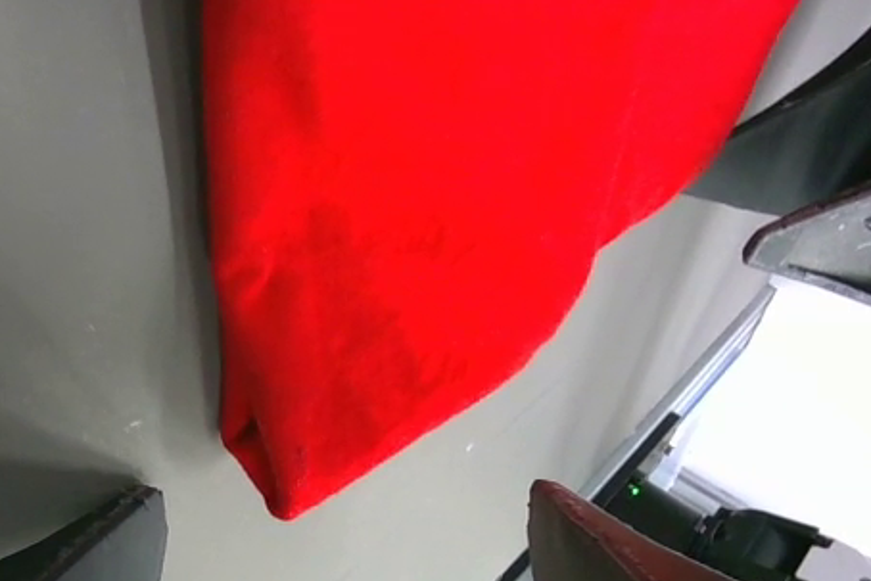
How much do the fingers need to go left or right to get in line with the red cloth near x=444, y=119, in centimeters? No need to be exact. From here, 2 centimeters to the right.
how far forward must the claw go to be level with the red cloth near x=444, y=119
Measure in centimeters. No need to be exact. 5 centimeters in the pointing direction.
